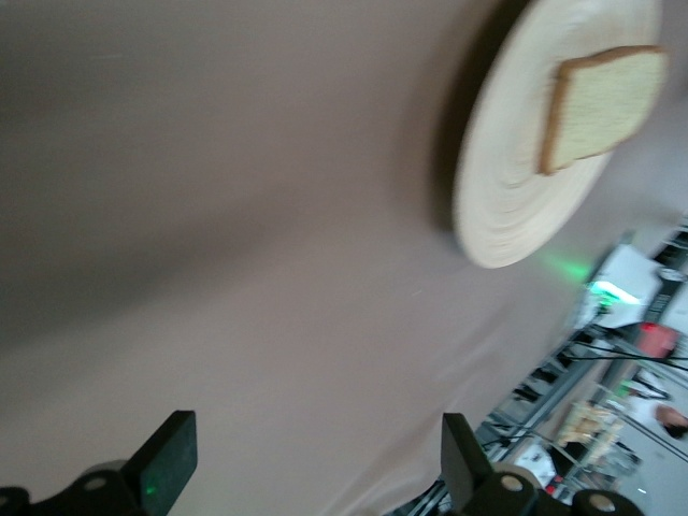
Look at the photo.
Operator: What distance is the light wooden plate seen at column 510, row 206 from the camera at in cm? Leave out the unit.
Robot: 44.8
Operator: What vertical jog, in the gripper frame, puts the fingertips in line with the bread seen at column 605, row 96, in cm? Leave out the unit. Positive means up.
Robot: 20.6
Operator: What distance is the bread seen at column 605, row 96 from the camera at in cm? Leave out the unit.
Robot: 41.4
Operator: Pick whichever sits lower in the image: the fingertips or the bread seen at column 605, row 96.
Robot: the fingertips
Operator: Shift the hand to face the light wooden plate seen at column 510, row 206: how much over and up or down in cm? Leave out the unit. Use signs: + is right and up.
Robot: [18.5, 9.7]
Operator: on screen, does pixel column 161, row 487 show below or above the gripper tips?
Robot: below
